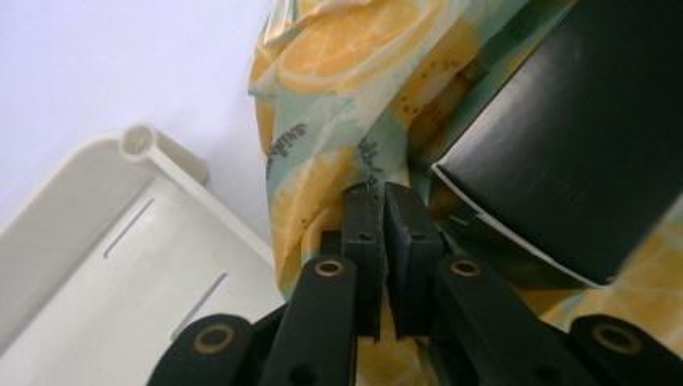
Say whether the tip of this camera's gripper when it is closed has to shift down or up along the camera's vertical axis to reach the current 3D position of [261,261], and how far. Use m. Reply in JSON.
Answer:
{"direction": "down", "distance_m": 0.023}

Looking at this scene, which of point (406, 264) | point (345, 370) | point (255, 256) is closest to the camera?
point (345, 370)

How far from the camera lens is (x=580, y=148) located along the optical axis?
0.085 m

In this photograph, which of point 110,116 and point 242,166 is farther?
point 110,116

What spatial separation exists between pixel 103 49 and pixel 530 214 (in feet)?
0.788

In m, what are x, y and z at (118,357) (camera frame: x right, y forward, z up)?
(-0.095, 0.148, -0.071)

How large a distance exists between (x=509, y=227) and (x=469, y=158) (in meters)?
0.020

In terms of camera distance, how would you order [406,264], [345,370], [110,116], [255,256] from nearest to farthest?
1. [345,370]
2. [406,264]
3. [255,256]
4. [110,116]

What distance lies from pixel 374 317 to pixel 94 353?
14.2 cm

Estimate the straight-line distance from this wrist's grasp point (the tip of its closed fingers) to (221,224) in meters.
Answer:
0.077

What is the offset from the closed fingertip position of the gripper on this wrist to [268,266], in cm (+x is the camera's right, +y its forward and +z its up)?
(-4.1, 3.4, -2.4)

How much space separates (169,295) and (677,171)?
175mm

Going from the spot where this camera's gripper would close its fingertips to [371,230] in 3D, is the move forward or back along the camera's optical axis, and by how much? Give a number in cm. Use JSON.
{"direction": "back", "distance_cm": 3.5}

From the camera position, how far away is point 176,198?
164mm

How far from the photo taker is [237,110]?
0.570 ft

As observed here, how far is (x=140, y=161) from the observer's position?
0.131m

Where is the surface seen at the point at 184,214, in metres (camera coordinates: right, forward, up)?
(-0.072, 0.161, -0.010)

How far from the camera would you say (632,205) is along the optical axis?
0.079 metres

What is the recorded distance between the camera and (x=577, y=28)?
3.64 inches

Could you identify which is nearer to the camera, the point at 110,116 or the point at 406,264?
the point at 406,264

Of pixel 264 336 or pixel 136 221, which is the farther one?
pixel 136 221

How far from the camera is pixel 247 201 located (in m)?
0.158

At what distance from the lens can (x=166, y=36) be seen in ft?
0.648

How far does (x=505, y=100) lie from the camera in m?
0.091

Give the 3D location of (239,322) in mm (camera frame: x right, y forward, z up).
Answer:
(-17, 60, -22)

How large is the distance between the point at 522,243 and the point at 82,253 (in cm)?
18.6

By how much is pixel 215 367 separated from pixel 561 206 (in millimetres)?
81
